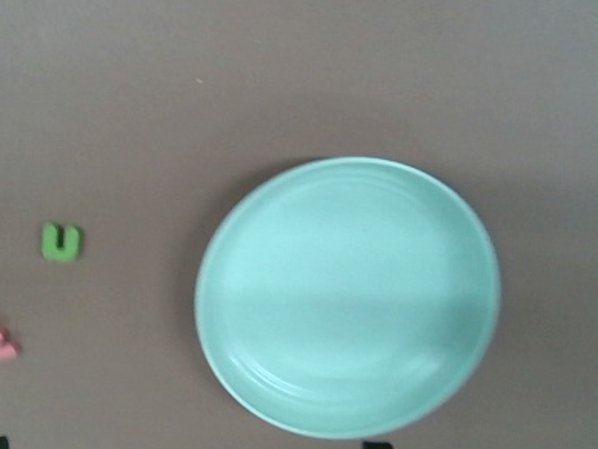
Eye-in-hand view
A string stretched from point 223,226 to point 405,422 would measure 0.19 m.
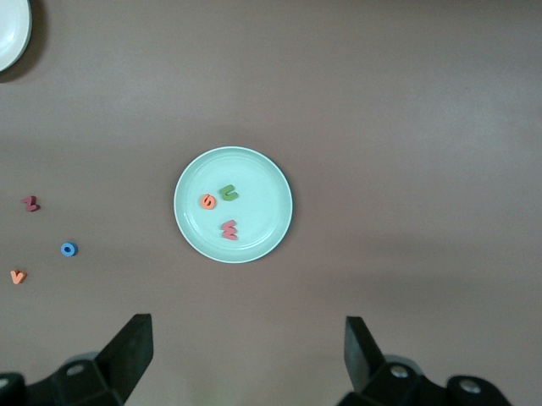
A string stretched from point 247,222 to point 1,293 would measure 0.49 m.
